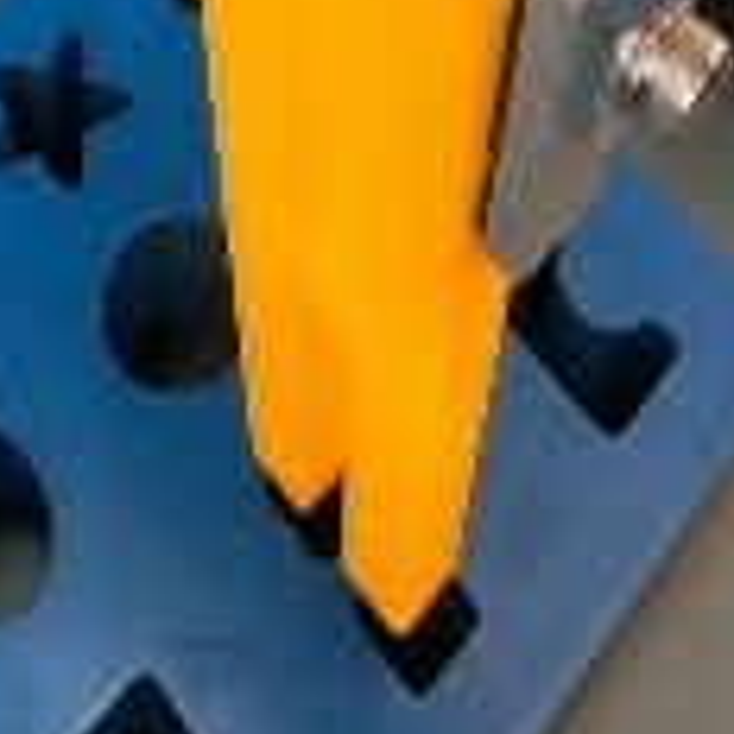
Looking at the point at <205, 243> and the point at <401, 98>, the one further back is the point at <205, 243>.
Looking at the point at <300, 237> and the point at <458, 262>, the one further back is the point at <300, 237>.
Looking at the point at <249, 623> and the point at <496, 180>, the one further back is the point at <249, 623>.
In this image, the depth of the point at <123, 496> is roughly 24.5cm.
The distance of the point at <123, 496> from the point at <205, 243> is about 6.6cm.
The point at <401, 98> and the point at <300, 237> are 4.4cm apart.
